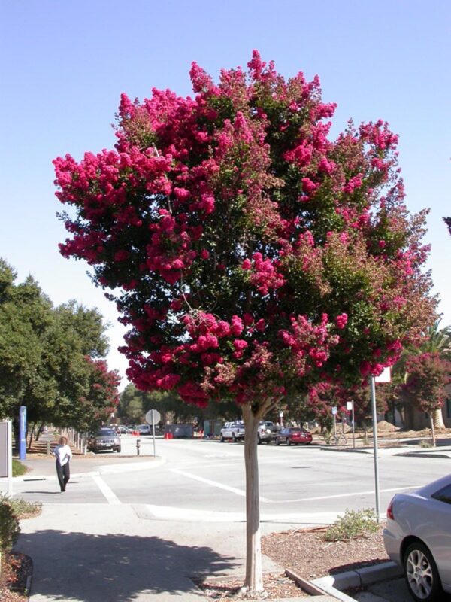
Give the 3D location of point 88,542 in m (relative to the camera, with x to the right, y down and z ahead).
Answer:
(-2.03, 3.58, 9.71)

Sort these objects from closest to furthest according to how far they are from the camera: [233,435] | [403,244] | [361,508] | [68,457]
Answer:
[403,244]
[361,508]
[68,457]
[233,435]

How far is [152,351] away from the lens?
6809mm

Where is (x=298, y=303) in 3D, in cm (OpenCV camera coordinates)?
(73, 3, 657)

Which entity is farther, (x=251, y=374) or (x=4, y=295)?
(x=4, y=295)

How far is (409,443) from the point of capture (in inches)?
1501

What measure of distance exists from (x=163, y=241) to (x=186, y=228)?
307 millimetres

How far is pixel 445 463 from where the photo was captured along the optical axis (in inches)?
917

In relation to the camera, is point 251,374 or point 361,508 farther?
point 361,508

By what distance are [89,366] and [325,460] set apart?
56.1 feet

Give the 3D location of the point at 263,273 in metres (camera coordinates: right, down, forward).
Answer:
(0.36, -0.26, 6.22)

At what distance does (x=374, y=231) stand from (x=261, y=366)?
7.40ft

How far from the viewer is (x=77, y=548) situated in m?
9.28

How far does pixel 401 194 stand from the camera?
24.4 ft

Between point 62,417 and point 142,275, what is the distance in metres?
31.3

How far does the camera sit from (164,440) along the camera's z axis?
72.5 metres

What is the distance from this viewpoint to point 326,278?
631 cm

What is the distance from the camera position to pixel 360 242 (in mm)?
6641

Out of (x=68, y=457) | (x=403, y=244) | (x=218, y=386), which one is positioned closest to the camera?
(x=218, y=386)

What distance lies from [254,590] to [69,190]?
4.56m

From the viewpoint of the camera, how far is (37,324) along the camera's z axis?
101ft

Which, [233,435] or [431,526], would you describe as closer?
[431,526]

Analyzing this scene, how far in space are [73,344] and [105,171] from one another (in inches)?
1130
